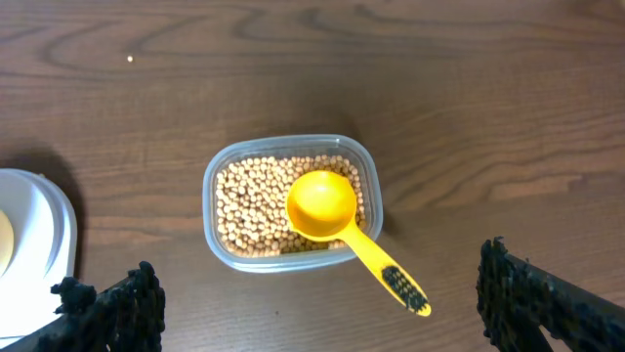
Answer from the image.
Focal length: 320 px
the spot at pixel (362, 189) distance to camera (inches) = 12.0
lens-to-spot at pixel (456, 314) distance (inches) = 13.2
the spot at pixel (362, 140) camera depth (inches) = 15.1
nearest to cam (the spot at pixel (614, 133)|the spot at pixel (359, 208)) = spot at pixel (359, 208)
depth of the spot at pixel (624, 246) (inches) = 14.3
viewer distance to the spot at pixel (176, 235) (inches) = 13.5
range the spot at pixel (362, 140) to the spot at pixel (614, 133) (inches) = 13.0
